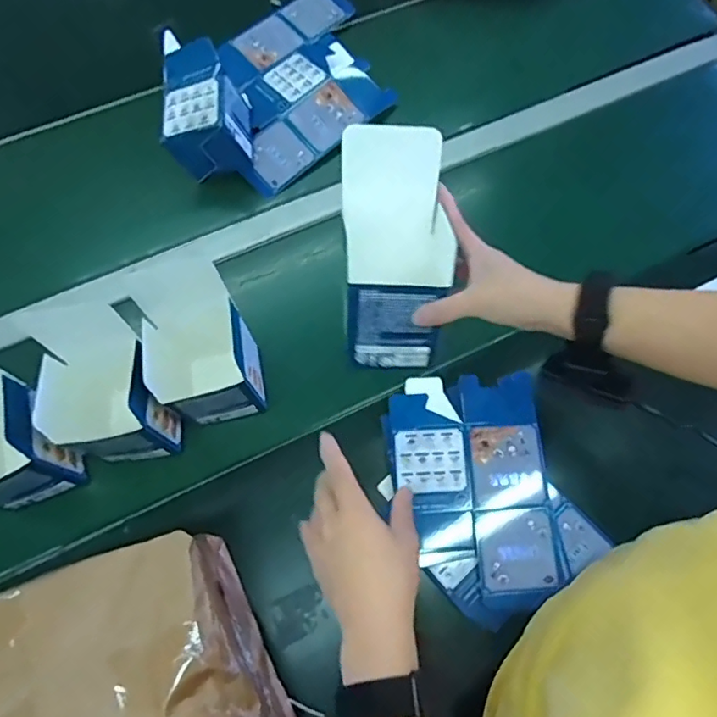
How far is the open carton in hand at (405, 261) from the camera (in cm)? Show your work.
Edges: (398, 125), (398, 368)
Real size ≈ 20.1 cm
Size in the image = 368 - 125 = 243 px
Focal length ≈ 540 px
Distance = focal length × real size / size in the image = 540 × 20.1 / 243 = 44.7 cm
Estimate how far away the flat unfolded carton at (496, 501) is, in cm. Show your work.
Edges: (415, 389), (523, 612)
Real size ≈ 26.4 cm
Size in the image = √((523 - 415)² + (612 - 389)²) = 248 px
Distance = focal length × real size / size in the image = 540 × 26.4 / 248 = 57.5 cm
